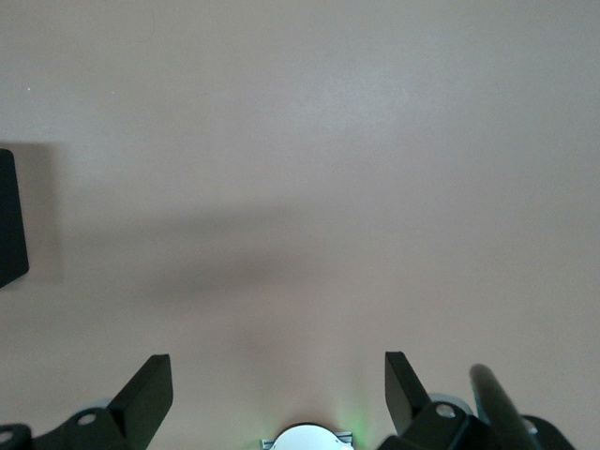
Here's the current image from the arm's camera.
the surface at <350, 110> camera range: 60 centimetres.
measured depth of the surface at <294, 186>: 62 centimetres.
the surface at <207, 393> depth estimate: 71 centimetres.
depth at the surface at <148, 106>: 60 centimetres.
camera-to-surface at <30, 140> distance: 61 centimetres.
